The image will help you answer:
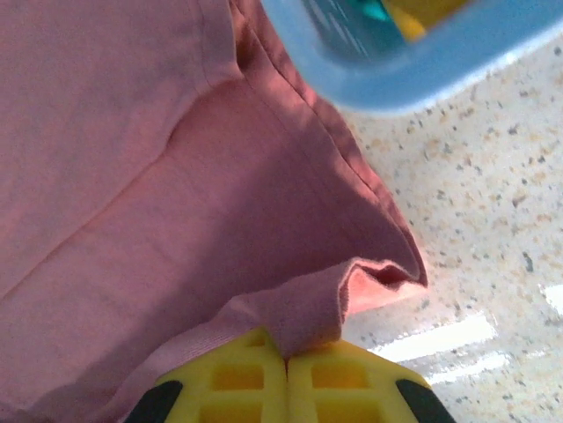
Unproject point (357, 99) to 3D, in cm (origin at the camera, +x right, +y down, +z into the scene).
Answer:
(3.0, -4.7, 13.9)

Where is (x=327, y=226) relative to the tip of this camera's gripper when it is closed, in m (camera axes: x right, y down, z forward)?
(0.019, -0.029, 0.064)

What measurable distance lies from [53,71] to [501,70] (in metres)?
0.234

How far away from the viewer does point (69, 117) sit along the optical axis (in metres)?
0.208

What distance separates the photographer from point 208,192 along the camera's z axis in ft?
0.589

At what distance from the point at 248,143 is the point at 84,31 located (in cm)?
11.8

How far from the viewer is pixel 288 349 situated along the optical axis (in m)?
0.074

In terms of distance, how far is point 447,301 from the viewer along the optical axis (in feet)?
0.473

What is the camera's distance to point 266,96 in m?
0.154

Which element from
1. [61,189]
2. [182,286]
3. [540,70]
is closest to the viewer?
[540,70]

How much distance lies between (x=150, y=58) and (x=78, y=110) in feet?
0.209

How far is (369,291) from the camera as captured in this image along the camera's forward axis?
0.134 m

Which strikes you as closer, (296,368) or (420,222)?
(296,368)

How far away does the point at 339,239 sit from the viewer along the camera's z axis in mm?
155

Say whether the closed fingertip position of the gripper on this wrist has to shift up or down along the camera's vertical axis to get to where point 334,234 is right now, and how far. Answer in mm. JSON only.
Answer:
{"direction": "up", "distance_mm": 26}

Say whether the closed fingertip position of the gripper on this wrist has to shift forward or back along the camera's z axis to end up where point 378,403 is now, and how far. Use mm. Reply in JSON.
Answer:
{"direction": "back", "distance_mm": 36}

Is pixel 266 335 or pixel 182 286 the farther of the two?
pixel 182 286

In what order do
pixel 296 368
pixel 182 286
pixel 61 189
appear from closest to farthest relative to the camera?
pixel 296 368, pixel 182 286, pixel 61 189

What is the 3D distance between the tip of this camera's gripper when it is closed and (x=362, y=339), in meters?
0.083

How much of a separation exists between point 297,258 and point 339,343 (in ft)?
0.291

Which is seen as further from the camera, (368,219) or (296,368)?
(368,219)

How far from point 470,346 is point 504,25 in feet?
0.402

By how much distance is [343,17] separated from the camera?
13.3cm

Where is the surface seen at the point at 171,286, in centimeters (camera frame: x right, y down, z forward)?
(-6.6, 4.3, 20.5)

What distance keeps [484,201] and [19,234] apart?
0.302m

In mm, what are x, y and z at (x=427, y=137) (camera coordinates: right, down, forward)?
(56, -30, 133)

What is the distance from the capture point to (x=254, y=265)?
0.583ft
